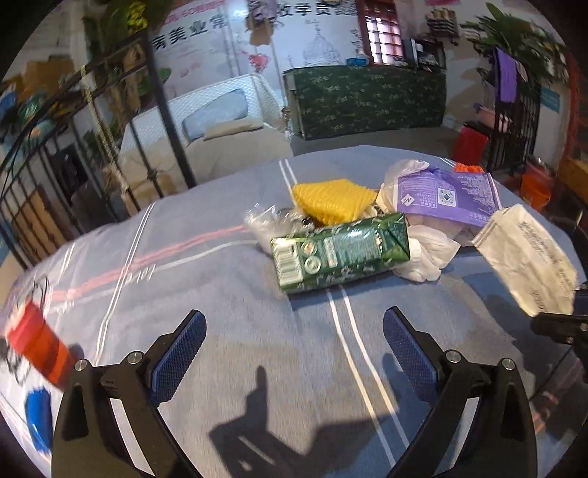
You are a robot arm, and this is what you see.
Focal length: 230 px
[INFO] the spot at [331, 416] range from camera: 0.4 ft.
[INFO] distance the spot at [331, 416] to the spot at [363, 96]: 7.7 ft.
[INFO] distant one of the spot at [353, 60], the spot at [453, 248]: The spot at [353, 60].
[INFO] the spot at [453, 248] → the spot at [385, 125] length: 7.6 ft.
[INFO] the spot at [385, 125] distance from viewpoint: 6.4 ft.
[INFO] which farther the spot at [314, 116] vs the spot at [473, 327]: The spot at [314, 116].
